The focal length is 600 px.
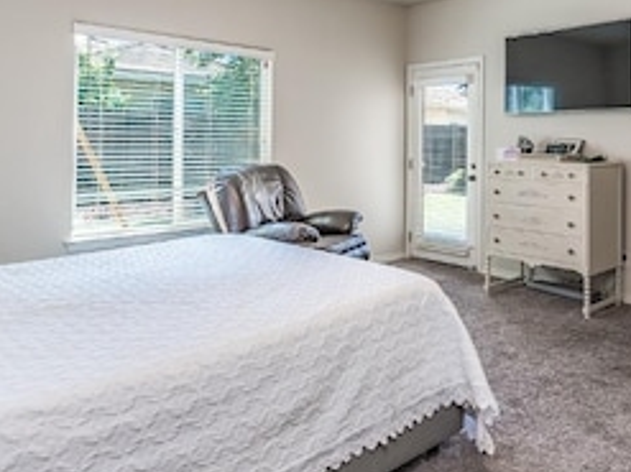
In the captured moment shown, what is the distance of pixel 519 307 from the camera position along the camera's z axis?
436 centimetres

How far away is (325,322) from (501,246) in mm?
3011

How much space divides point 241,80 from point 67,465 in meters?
3.84

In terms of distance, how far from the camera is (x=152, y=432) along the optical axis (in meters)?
1.74

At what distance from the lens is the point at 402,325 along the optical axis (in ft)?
7.33

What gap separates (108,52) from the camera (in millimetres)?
4393

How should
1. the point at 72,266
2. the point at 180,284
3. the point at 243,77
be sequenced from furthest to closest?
1. the point at 243,77
2. the point at 72,266
3. the point at 180,284

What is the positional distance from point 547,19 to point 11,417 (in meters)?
4.55

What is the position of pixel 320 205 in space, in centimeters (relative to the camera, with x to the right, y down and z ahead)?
(12, -31, 550)

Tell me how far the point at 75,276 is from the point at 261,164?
223cm

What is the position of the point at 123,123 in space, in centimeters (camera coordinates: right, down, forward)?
(-127, -84, 454)

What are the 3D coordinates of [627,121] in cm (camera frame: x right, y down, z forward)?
(243, -89, 418)

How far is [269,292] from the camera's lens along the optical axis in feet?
7.87

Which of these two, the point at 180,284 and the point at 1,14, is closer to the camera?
the point at 180,284

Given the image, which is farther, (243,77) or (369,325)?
(243,77)

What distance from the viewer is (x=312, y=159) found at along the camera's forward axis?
17.7ft

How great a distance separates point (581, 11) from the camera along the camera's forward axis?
4.32m

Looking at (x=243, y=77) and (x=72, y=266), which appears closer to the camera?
(x=72, y=266)

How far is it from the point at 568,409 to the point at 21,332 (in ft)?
7.19

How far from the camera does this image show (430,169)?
5850 millimetres

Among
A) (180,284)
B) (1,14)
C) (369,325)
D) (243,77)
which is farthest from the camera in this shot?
(243,77)

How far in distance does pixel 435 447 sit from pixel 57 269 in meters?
1.84

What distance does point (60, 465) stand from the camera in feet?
5.33
